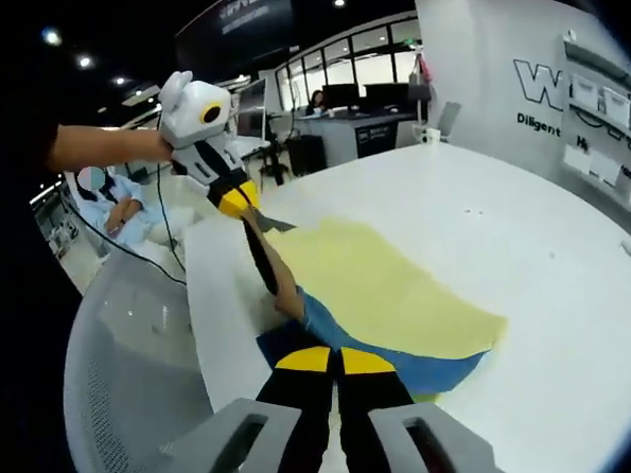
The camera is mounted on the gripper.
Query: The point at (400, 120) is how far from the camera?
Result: 2129 millimeters
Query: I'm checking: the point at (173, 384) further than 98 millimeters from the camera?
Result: Yes
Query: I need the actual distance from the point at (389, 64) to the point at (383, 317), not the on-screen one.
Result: 4110 millimeters
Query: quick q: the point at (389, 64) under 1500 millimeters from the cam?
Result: No
